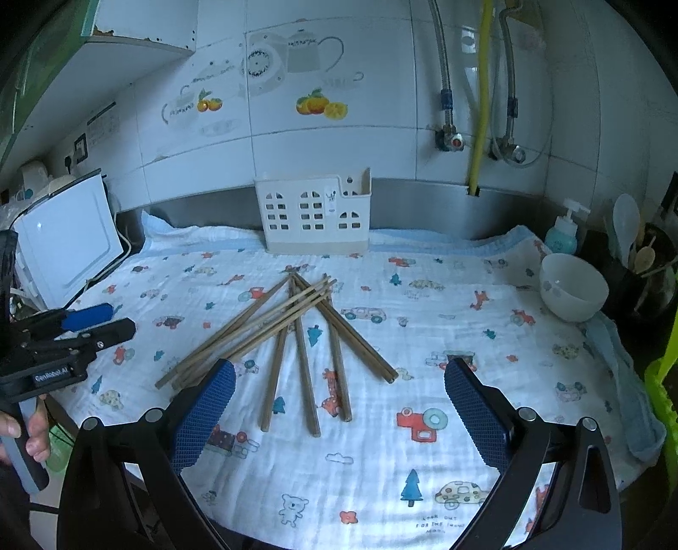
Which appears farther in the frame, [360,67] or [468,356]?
[360,67]

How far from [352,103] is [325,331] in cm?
41.3

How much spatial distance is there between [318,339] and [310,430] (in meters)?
0.110

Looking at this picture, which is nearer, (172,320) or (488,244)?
(172,320)

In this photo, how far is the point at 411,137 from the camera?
0.431 m

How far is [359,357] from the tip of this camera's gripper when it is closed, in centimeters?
14.5

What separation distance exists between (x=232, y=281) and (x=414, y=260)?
30.8cm

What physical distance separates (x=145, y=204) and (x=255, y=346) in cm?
57.9

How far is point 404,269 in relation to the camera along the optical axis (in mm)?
406

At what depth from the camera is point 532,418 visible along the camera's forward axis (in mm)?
57

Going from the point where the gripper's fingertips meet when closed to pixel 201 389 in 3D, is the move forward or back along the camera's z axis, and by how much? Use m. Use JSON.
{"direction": "back", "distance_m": 0.049}

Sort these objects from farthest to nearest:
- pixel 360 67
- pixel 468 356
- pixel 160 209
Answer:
pixel 160 209 > pixel 360 67 > pixel 468 356

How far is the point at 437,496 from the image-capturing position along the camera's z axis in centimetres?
14.0

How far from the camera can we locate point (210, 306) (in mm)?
348

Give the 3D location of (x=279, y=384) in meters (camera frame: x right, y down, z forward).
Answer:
(-0.058, 0.096, 0.242)

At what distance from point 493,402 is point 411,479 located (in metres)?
0.140

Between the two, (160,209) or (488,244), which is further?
(160,209)

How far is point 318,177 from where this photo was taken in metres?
0.376

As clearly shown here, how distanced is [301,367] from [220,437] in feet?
0.361

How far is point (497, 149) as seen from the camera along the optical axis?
0.390 metres

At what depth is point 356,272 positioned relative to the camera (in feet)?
1.331

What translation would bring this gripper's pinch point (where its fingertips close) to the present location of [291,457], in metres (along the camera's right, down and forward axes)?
(-0.039, 0.102, 0.049)

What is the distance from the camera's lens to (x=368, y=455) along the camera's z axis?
0.584 feet

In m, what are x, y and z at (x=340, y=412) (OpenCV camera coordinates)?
(0.002, 0.112, 0.216)

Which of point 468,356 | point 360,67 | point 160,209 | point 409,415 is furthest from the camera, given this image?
point 160,209

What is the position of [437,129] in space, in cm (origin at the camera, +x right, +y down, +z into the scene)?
(19.3, -30.9, 41.3)

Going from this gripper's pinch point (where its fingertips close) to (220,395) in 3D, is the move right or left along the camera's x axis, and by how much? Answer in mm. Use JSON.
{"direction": "left", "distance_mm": 49}
